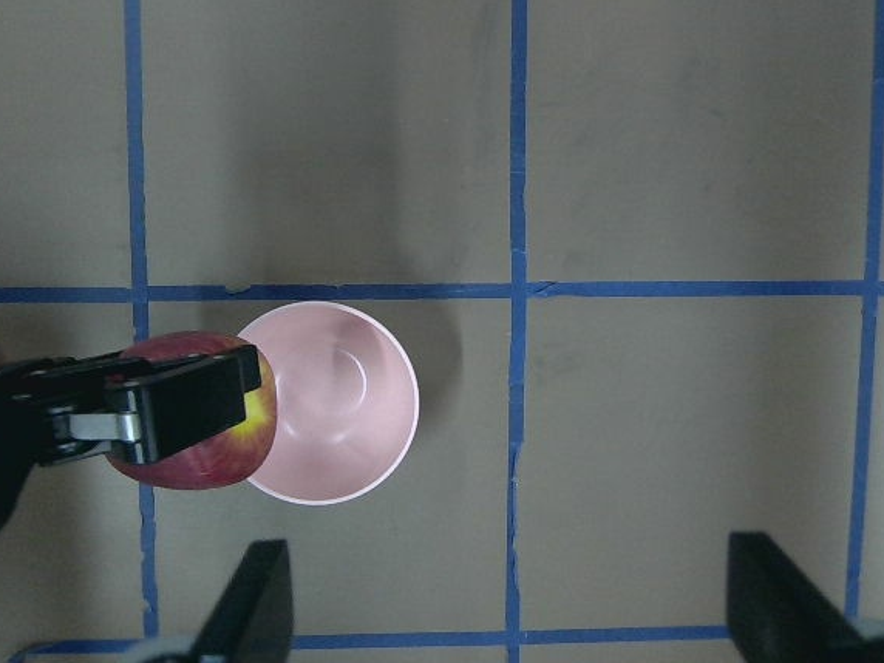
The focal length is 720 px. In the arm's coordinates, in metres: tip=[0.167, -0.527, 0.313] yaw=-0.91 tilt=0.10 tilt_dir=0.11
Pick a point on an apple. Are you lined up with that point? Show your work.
Apple: at (229, 455)
Spot straight below the gripper: (450, 373)
Error right in the image ≈ -0.109 m
Error up in the image ≈ -0.018 m
Image right, in the arm's axes = (cos(yaw), sin(yaw)) = (cos(-0.91), sin(-0.91)) = (0.614, -0.790)
Image up, in the arm's axes = (-sin(yaw), cos(yaw)) = (0.790, 0.614)
Move = error right · image right + error up · image up = -0.109 · (0.614, -0.790) + (-0.018) · (0.790, 0.614) = (-0.081, 0.075) m
Goal = tip + move = (0.167, -0.527) + (-0.081, 0.075) = (0.086, -0.452) m
Distance to move = √((-0.081)² + 0.075²) = 0.110 m
Lined up (within 0.02 m)? 0.110 ≥ 0.02, so no
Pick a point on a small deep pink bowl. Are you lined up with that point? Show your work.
Small deep pink bowl: at (346, 380)
Spot straight below the gripper: (450, 373)
Error right in the image ≈ -0.068 m
Error up in the image ≈ -0.003 m
Image right, in the arm's axes = (cos(yaw), sin(yaw)) = (cos(-0.91), sin(-0.91)) = (0.614, -0.790)
Image up, in the arm's axes = (-sin(yaw), cos(yaw)) = (0.790, 0.614)
Move = error right · image right + error up · image up = -0.068 · (0.614, -0.790) + (-0.003) · (0.790, 0.614) = (-0.044, 0.052) m
Goal = tip + move = (0.167, -0.527) + (-0.044, 0.052) = (0.123, -0.475) m
Distance to move = √((-0.044)² + 0.052²) = 0.068 m
Lined up (within 0.02 m)? 0.068 ≥ 0.02, so no
